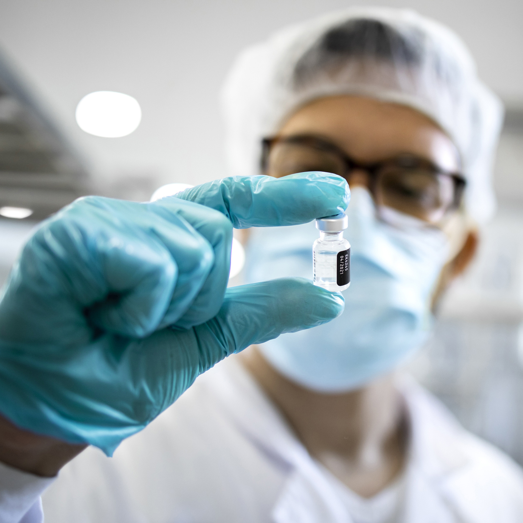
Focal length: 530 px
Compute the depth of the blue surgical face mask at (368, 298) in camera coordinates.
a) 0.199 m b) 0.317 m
b)
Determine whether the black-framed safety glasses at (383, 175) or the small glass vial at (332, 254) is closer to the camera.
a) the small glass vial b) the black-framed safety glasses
a)
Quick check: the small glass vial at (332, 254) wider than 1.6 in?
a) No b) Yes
a)
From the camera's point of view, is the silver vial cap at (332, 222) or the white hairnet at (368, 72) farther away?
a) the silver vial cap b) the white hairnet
b)
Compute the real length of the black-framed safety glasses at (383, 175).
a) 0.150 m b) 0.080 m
a)
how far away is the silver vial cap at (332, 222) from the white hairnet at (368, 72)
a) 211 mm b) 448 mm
a)
